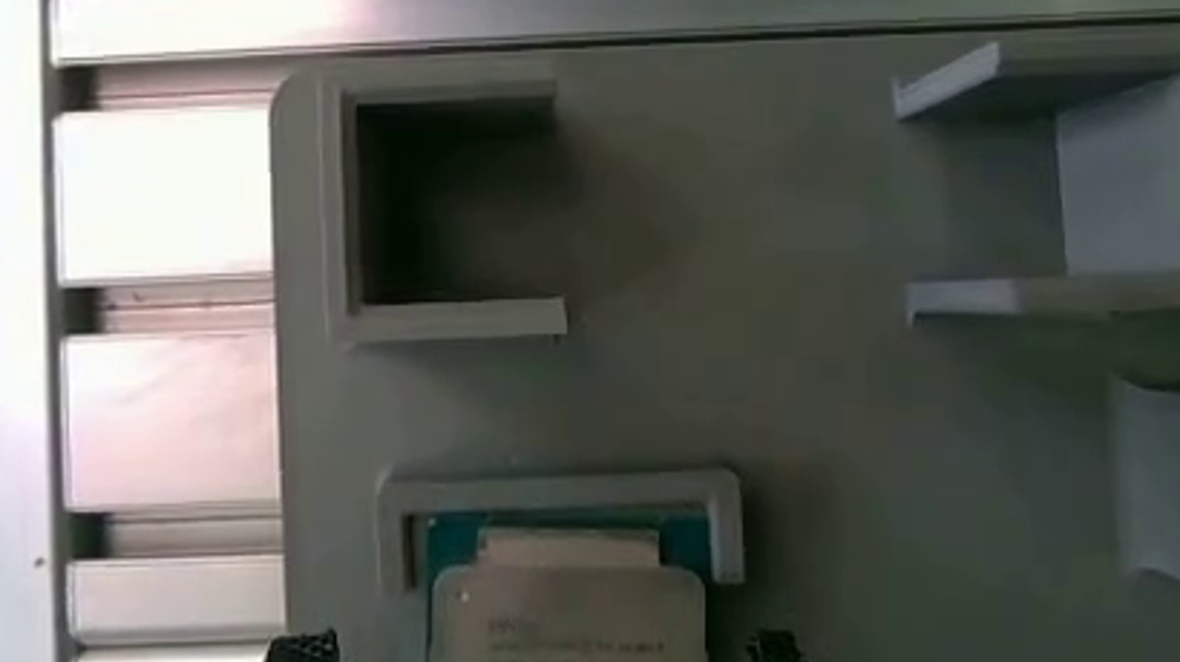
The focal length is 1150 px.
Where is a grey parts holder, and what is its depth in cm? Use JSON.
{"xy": [1103, 148], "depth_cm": 18.0}
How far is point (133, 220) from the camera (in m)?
0.20
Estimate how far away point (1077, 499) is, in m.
0.19
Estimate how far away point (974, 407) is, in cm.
19.3
